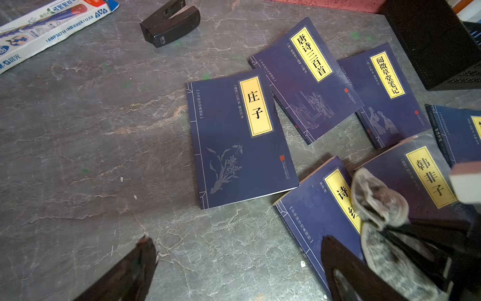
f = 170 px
If you traced a finger across the picture starting from its right side, would it hit the black stapler at 164,28 after the yellow title label at 303,41? -> yes
Would a small leftward shift of the gripper, as seen by the wrist camera, take it toward or away from the black stapler at 164,28? -> toward
